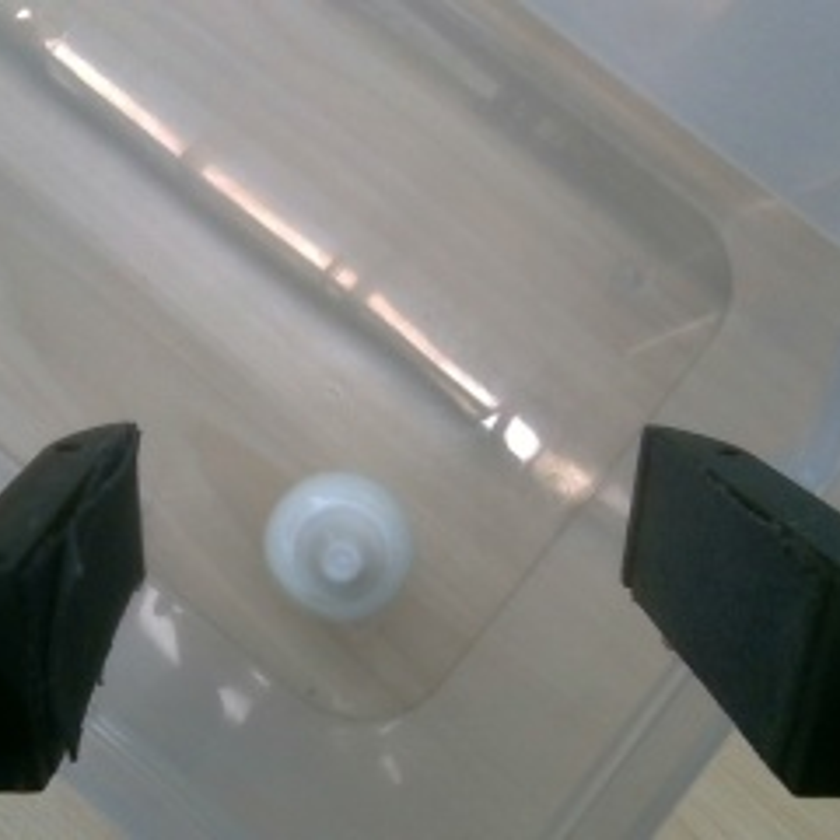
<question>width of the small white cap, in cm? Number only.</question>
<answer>4.0</answer>
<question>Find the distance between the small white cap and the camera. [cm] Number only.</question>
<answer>20.7</answer>
